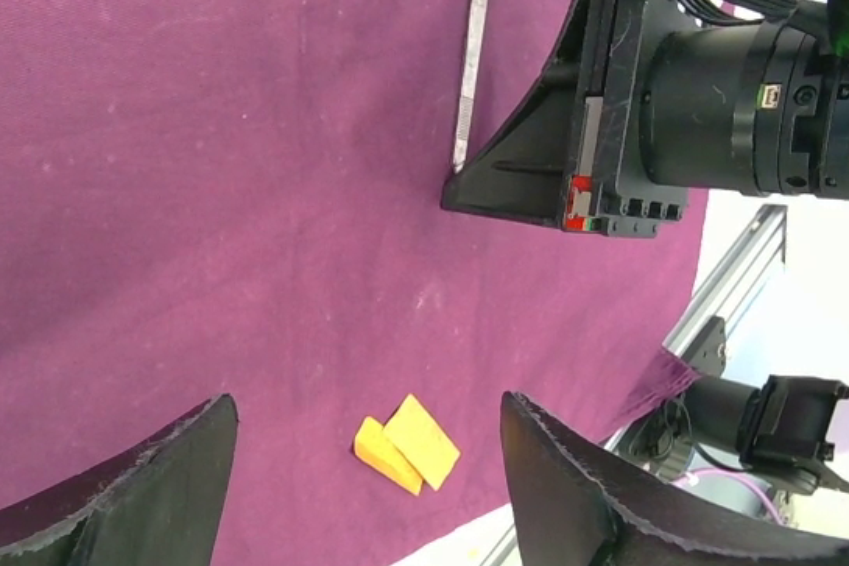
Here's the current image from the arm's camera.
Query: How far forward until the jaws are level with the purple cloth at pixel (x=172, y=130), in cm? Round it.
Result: Around 10 cm.
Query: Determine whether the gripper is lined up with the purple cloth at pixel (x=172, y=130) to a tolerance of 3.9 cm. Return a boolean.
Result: False
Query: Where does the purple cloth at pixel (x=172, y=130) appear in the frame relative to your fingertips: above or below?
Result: Above.
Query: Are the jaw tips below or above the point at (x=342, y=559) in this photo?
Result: Above.
